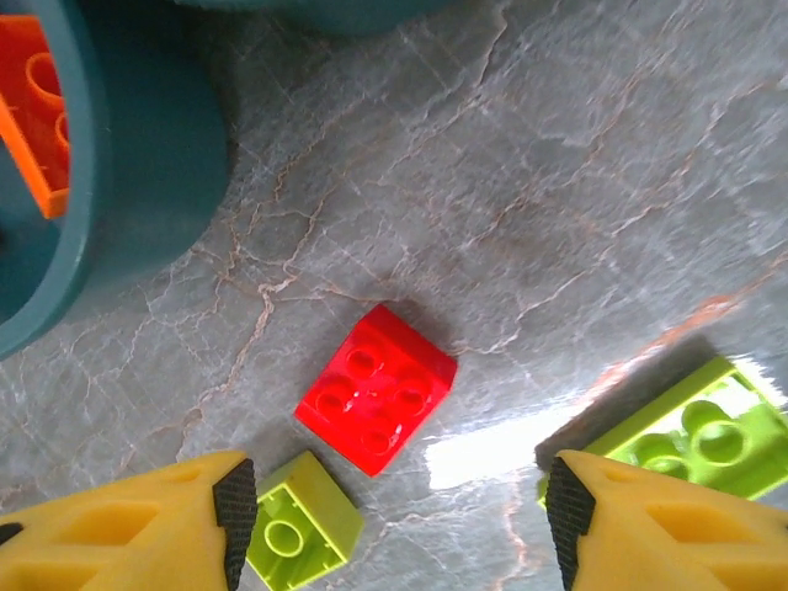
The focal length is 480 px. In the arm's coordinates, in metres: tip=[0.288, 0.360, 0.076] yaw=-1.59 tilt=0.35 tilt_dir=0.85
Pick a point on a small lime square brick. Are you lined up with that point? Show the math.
Small lime square brick: at (297, 533)
Where the gripper would land: (439, 390)
Error right in the image ≈ -0.045 m
Error up in the image ≈ -0.054 m
Image right, in the arm's axes = (cos(yaw), sin(yaw)) = (cos(-1.59), sin(-1.59)) = (-0.019, -1.000)
Image up, in the arm's axes = (-sin(yaw), cos(yaw)) = (1.000, -0.019)
Move = error right * image right + error up * image up = -0.045 * (-0.019, -1.000) + (-0.054) * (1.000, -0.019) = (-0.053, 0.046) m
Target = tip + move = (0.288, 0.360) + (-0.053, 0.046) = (0.235, 0.406) m
Distance to move = sqrt((-0.053)^2 + 0.046^2) = 0.070 m
Lined up (within 0.02 m)? 0.070 >= 0.02, so no
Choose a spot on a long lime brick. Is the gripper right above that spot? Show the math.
Long lime brick: at (683, 431)
Where the gripper would land: (439, 390)
Error right in the image ≈ 0.064 m
Error up in the image ≈ -0.010 m
Image right, in the arm's axes = (cos(yaw), sin(yaw)) = (cos(-1.59), sin(-1.59)) = (-0.019, -1.000)
Image up, in the arm's axes = (-sin(yaw), cos(yaw)) = (1.000, -0.019)
Move = error right * image right + error up * image up = 0.064 * (-0.019, -1.000) + (-0.010) * (1.000, -0.019) = (-0.011, -0.064) m
Target = tip + move = (0.288, 0.360) + (-0.011, -0.064) = (0.277, 0.296) m
Distance to move = sqrt((-0.011)^2 + (-0.064)^2) = 0.065 m
Lined up (within 0.02 m)? 0.065 >= 0.02, so no
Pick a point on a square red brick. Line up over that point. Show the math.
Square red brick: at (376, 408)
Where the gripper would land: (439, 390)
Error right in the image ≈ -0.018 m
Error up in the image ≈ -0.007 m
Image right, in the arm's axes = (cos(yaw), sin(yaw)) = (cos(-1.59), sin(-1.59)) = (-0.019, -1.000)
Image up, in the arm's axes = (-sin(yaw), cos(yaw)) = (1.000, -0.019)
Move = error right * image right + error up * image up = -0.018 * (-0.019, -1.000) + (-0.007) * (1.000, -0.019) = (-0.007, 0.018) m
Target = tip + move = (0.288, 0.360) + (-0.007, 0.018) = (0.281, 0.378) m
Distance to move = sqrt((-0.007)^2 + 0.018^2) = 0.019 m
Lined up to begin with (within 0.02 m)? 0.019 < 0.02, so yes
